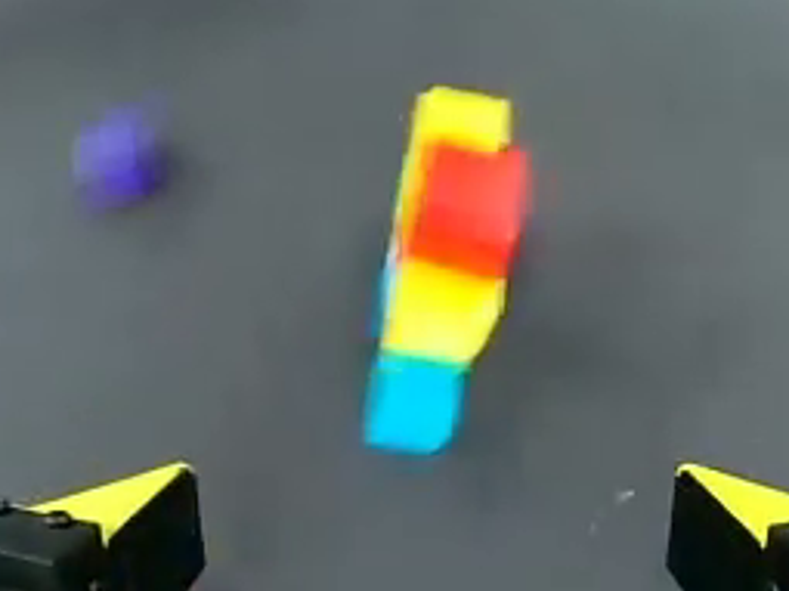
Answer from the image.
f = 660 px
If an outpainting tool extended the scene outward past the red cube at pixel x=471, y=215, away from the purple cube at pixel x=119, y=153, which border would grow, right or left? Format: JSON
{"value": "right"}
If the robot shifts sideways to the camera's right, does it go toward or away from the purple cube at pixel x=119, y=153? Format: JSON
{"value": "away from"}
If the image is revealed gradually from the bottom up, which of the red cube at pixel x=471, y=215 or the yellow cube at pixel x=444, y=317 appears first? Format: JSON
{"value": "the yellow cube"}
